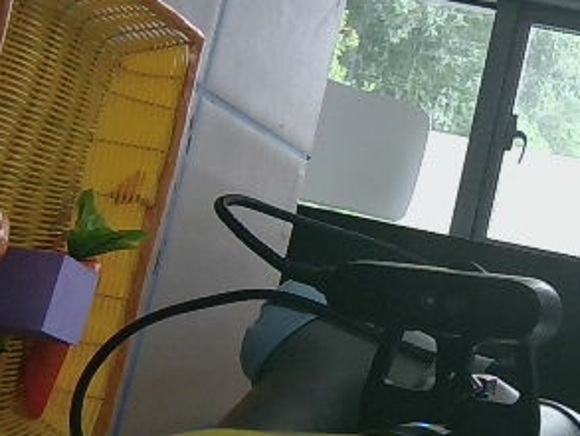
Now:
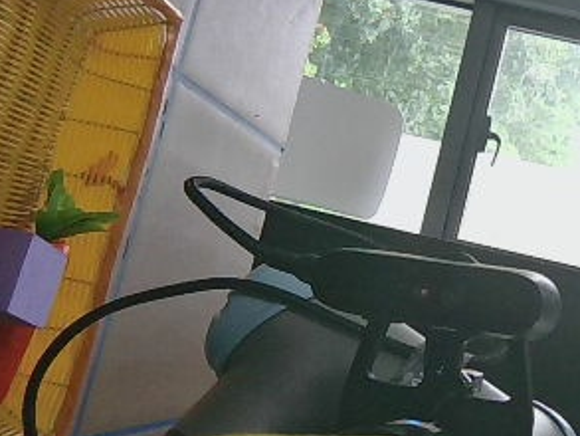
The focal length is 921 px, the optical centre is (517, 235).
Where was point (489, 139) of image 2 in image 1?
[515, 138]
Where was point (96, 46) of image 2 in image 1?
[121, 68]
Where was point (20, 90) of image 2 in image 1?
[49, 114]
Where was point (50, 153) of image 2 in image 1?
[80, 174]
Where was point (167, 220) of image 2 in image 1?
[196, 234]
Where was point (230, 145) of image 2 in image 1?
[256, 156]
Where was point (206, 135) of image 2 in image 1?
[232, 148]
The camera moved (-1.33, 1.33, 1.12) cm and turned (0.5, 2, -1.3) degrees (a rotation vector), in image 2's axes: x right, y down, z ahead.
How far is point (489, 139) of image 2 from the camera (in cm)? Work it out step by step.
Match in image 1: (515, 138)
Lens distortion: small
With the camera's turn undone = (515, 138) rotated by (-0.5, -2, 1.3) degrees = (485, 146)
Parallax in y = 146 - 139 = 7 px, too small to triangulate
Depth by eye ≈ 284.7 cm
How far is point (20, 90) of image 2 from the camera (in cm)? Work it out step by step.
Match in image 1: (49, 114)
Lens distortion: small
With the camera's turn undone = (49, 114) rotated by (-0.5, -2, 1.3) degrees = (11, 109)
Parallax in y = 109 - 90 = 19 px
Pixels from centre = 109 - 235 = -126 px
Depth = (focal length * move down - pixels from centre * move ahead) / parallax = (921 * 1.33 - (-126) * 1.12) / 19 = (1224.93 - (-141.12)) / 19 = 1366.05 / 19 = 71.9 cm
